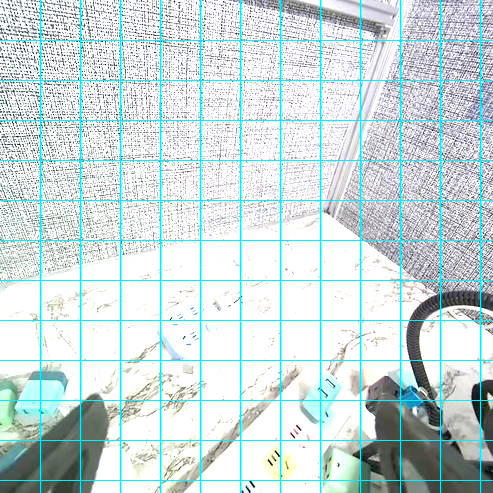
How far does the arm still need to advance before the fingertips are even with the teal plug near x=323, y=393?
16.2 cm
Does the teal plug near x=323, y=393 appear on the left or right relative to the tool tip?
right
